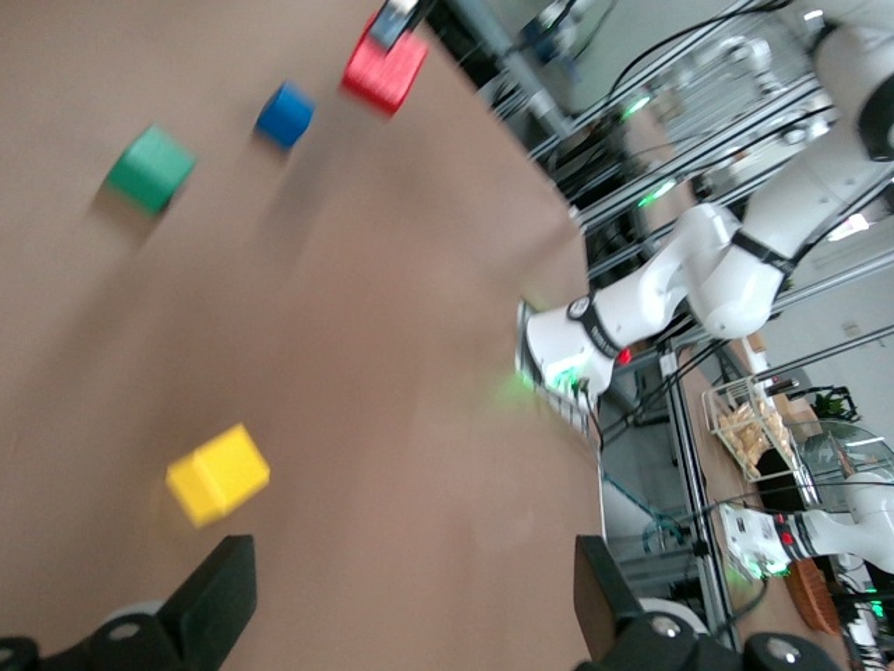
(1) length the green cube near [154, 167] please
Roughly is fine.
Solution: It comes to about 73 mm.
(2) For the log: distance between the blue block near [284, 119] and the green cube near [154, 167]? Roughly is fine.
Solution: Close to 232 mm.
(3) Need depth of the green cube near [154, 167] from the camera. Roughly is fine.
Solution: Close to 505 mm.
